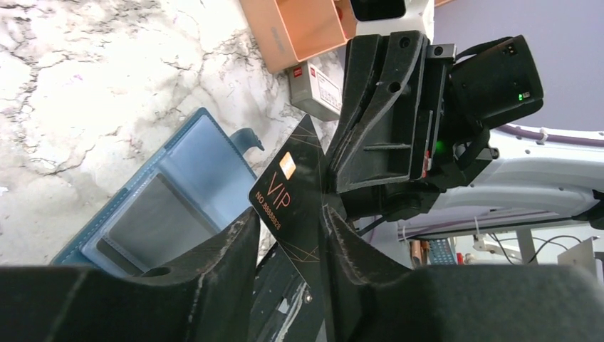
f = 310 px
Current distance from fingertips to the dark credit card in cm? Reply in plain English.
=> The gap from the gripper tips to the dark credit card is around 1.3 centimetres.
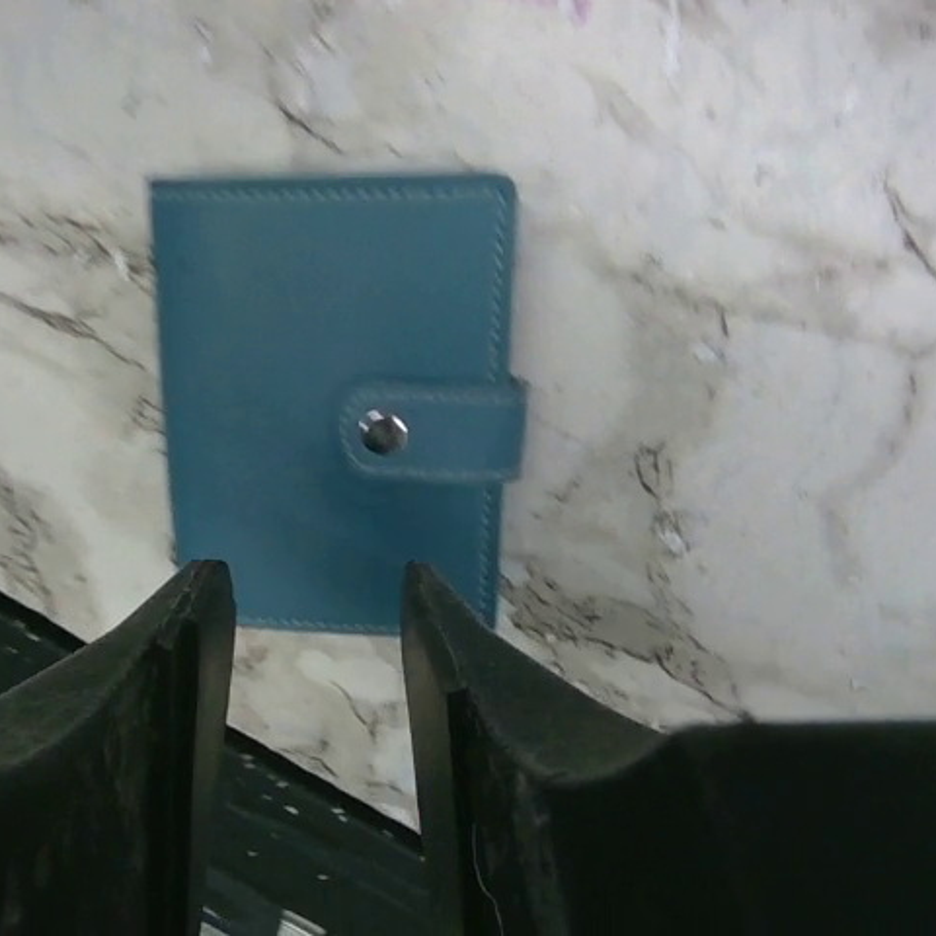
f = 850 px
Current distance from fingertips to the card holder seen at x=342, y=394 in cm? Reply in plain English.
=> The gap from the gripper tips to the card holder is around 5.7 centimetres.
